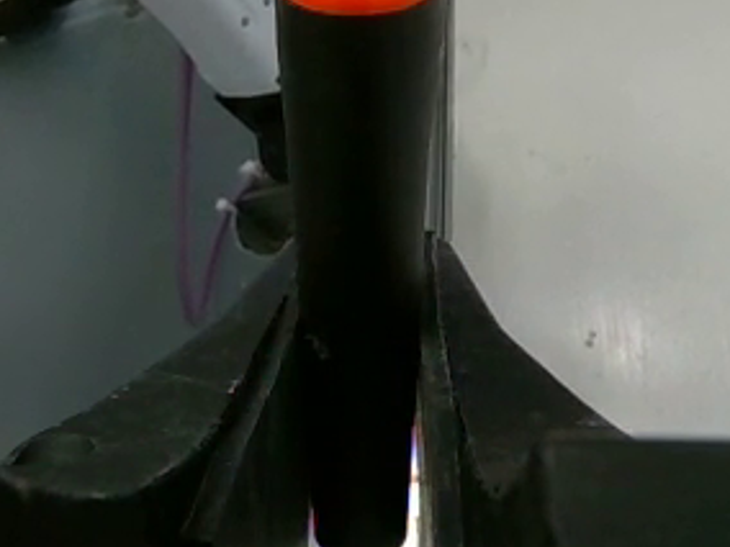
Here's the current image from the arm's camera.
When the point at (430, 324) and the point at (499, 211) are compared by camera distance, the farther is the point at (499, 211).
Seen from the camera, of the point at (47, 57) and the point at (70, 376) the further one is the point at (47, 57).
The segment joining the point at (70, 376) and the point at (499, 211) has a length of 33 cm.
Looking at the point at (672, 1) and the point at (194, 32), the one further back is the point at (672, 1).
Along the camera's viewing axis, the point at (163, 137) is 81 cm out.
